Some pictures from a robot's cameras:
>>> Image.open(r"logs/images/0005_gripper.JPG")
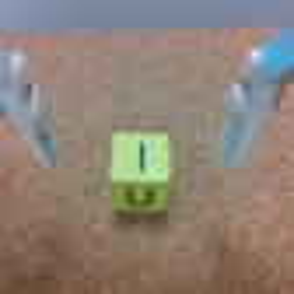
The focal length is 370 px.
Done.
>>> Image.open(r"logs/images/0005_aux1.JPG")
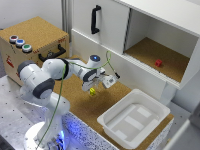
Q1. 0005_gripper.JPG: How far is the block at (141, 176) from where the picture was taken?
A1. 0.21 m

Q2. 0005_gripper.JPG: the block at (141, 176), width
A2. 0.03 m

